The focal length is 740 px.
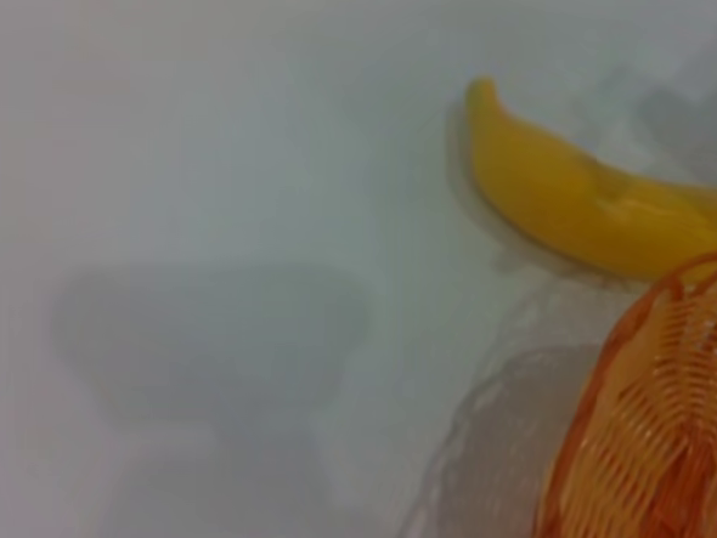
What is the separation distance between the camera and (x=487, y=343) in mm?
306

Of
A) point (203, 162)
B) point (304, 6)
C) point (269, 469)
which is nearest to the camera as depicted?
point (269, 469)

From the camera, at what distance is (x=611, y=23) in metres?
0.45

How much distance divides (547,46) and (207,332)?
0.26 metres

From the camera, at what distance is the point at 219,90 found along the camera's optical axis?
1.146ft

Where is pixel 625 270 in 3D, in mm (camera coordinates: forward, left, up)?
(324, -116, -1)

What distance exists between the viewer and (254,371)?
27.7cm

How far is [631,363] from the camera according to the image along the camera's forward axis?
0.875ft

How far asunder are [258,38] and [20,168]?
0.444 feet

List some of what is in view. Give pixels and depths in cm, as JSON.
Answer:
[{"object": "basket", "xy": [655, 434], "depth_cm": 26.6}]

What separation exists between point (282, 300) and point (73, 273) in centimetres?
7.9

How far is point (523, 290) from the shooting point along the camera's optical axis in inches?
12.77

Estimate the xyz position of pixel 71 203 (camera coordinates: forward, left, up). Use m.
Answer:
(0.299, 0.115, 0.026)

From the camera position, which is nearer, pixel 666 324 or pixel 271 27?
pixel 666 324

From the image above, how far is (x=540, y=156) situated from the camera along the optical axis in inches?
12.49

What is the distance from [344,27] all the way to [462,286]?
0.16m

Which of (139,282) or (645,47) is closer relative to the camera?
(139,282)

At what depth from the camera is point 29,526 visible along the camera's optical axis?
23.2 centimetres
